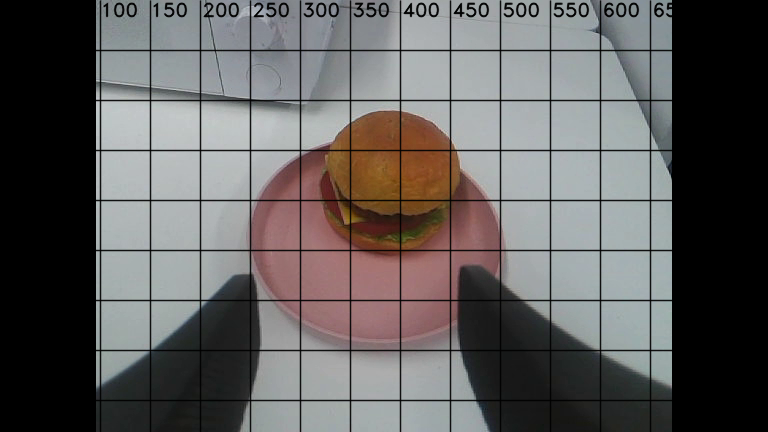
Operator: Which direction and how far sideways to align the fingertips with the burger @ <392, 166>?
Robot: 3.5 centimetres to the right
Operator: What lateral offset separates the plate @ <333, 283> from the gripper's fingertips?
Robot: 1.0 centimetres to the left
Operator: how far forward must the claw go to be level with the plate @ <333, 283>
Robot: 24.1 centimetres
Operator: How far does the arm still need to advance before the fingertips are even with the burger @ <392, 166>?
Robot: 24.4 centimetres
